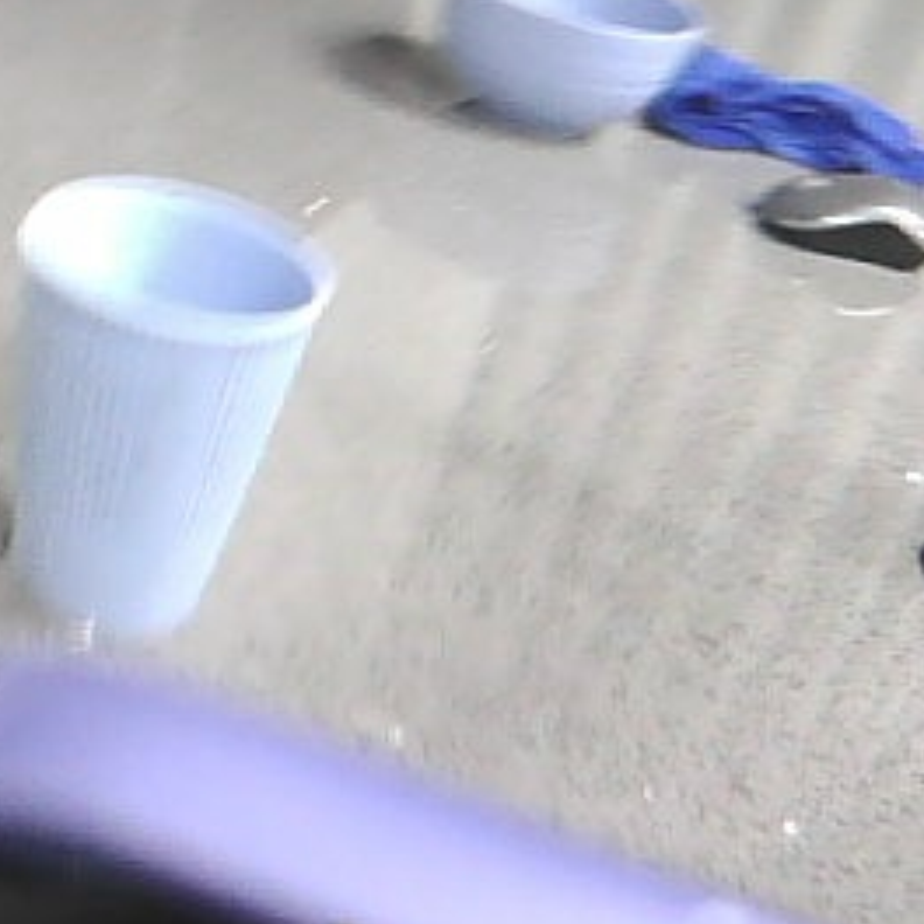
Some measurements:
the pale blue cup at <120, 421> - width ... 0.068 metres
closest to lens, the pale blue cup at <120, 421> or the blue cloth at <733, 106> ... The pale blue cup
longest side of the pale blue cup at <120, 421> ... 0.125 metres
